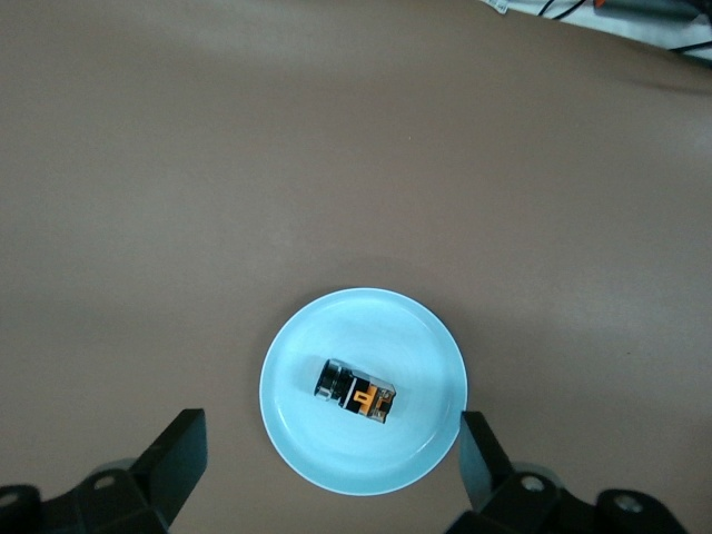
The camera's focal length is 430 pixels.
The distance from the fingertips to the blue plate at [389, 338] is 24 centimetres.
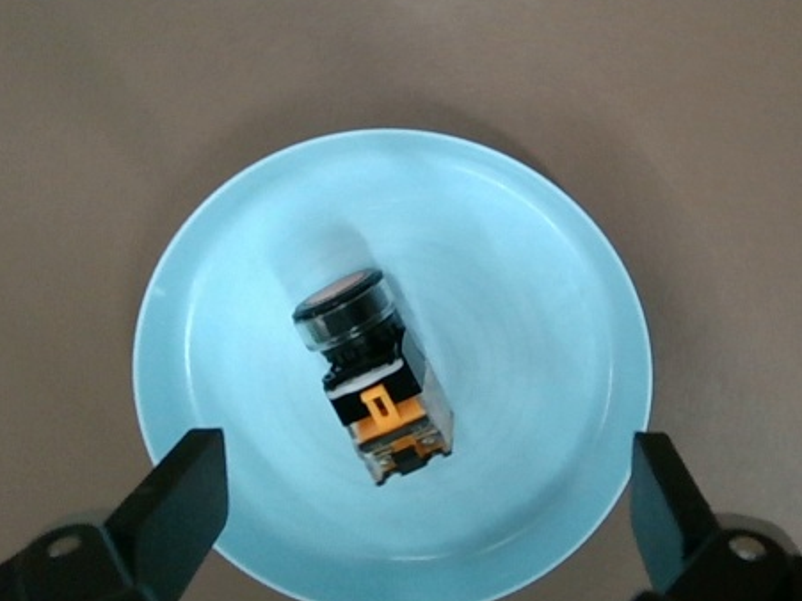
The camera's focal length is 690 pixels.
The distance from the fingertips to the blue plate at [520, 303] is 10 centimetres.
